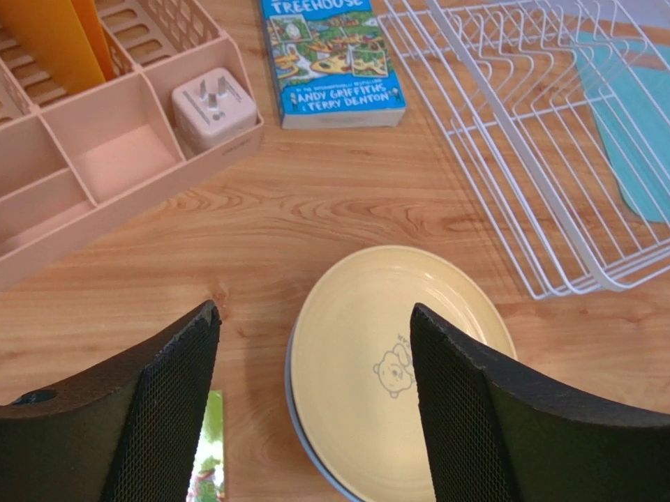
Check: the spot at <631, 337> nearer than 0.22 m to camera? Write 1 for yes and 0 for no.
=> 0
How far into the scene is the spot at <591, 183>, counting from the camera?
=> The spot at <591, 183> has a depth from the camera of 0.551 m.
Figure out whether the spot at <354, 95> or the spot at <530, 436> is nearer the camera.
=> Comparing how far the spot at <530, 436> and the spot at <354, 95> are from the camera, the nearer is the spot at <530, 436>.
